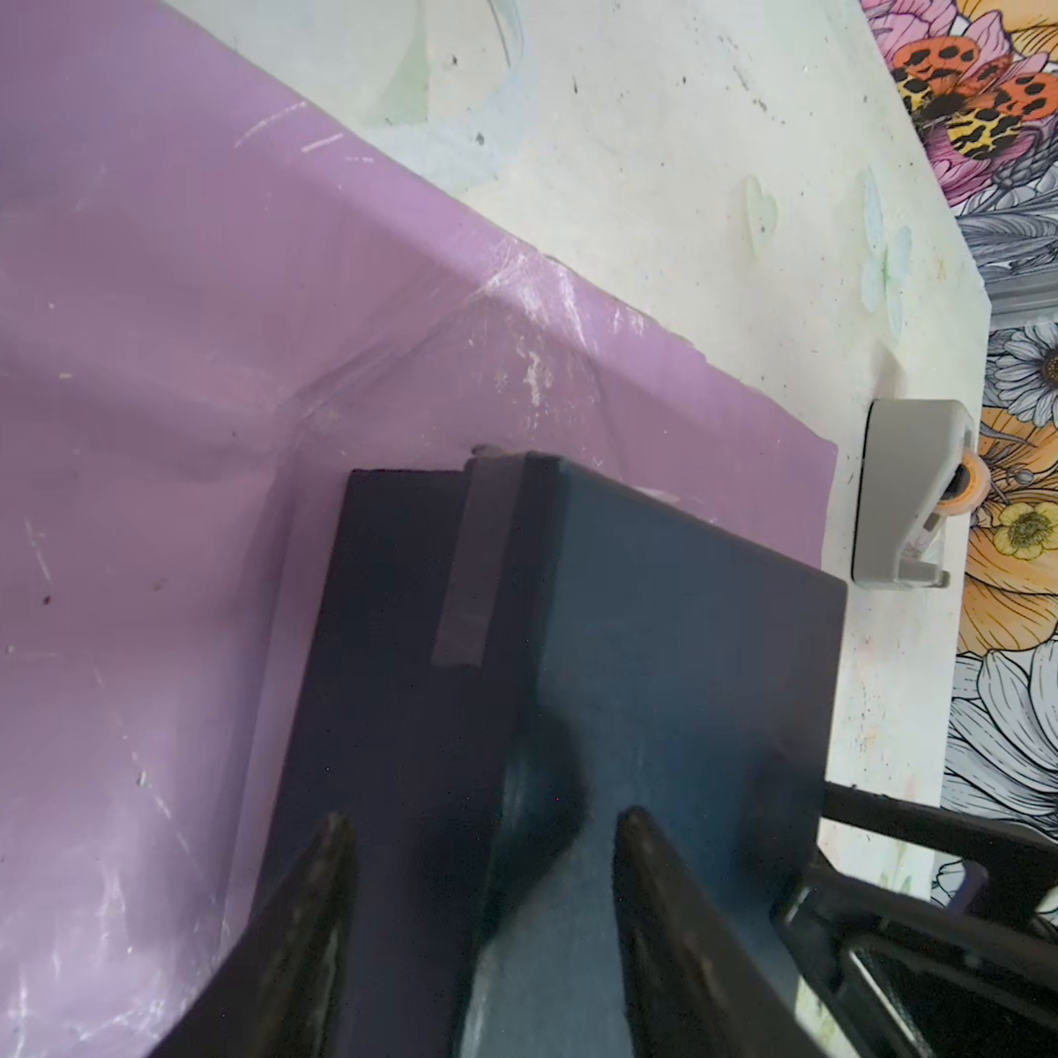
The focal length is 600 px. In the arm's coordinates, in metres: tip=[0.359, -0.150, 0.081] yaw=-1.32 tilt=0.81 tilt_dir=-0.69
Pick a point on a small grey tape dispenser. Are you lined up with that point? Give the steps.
Small grey tape dispenser: at (910, 495)
Spot straight below the gripper: (484, 853)
Gap right in the image ≈ 0.390 m
Gap up in the image ≈ 0.051 m
Image right, in the arm's axes = (cos(yaw), sin(yaw)) = (cos(-1.32), sin(-1.32)) = (0.248, -0.969)
Image up, in the arm's axes = (-sin(yaw), cos(yaw)) = (0.969, 0.248)
Move = gap right × image right + gap up × image up = 0.390 × (0.248, -0.969) + 0.051 × (0.969, 0.248) = (0.146, -0.365) m
Target = tip + move = (0.359, -0.150) + (0.146, -0.365) = (0.505, -0.515) m
Distance to move = √(0.146² + (-0.365)²) = 0.393 m
Lined up (within 0.02 m)? 0.393 ≥ 0.02, so no
